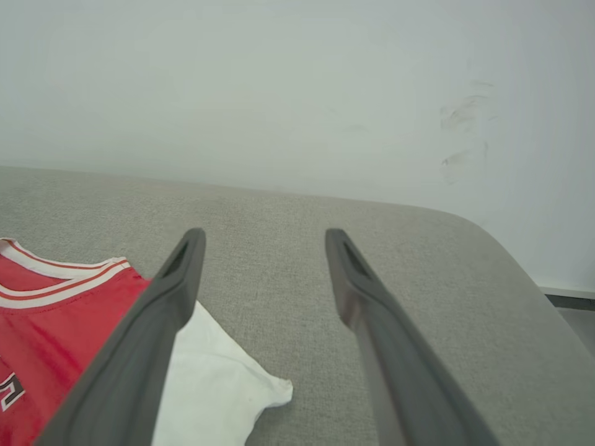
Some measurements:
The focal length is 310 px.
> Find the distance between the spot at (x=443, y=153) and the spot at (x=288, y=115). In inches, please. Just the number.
12.6
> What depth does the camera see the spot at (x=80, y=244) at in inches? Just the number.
12.3
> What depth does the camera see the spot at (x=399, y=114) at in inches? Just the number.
23.5
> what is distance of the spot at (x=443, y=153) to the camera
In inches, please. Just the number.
25.1
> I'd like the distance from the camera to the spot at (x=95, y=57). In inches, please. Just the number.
21.0
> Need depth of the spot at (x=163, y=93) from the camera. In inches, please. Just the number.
22.5
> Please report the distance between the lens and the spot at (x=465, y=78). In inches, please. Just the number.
22.1
